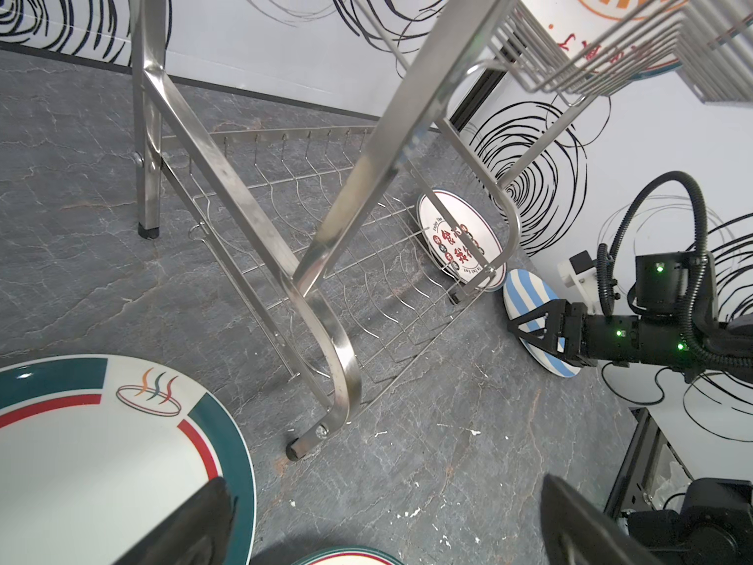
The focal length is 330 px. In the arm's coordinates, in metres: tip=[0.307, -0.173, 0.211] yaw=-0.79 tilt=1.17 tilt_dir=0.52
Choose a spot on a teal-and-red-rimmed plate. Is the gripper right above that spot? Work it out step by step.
Teal-and-red-rimmed plate: pixel (66, 450)
Spot straight below the gripper: (242, 533)
Gap right in the image ≈ -0.111 m
Gap up in the image ≈ 0.040 m
Image right, in the arm's axes = (cos(yaw), sin(yaw)) = (cos(-0.79), sin(-0.79)) = (0.704, -0.710)
Image up, in the arm's axes = (-sin(yaw), cos(yaw)) = (0.710, 0.704)
Move = gap right * image right + gap up * image up = -0.111 * (0.704, -0.710) + 0.040 * (0.710, 0.704) = (-0.050, 0.107) m
Goal = tip + move = (0.307, -0.173) + (-0.050, 0.107) = (0.257, -0.066) m
Length of the move = sqrt((-0.050)^2 + 0.107^2) = 0.118 m
Lined up (within 0.02 m)? 0.118 >= 0.02, so no
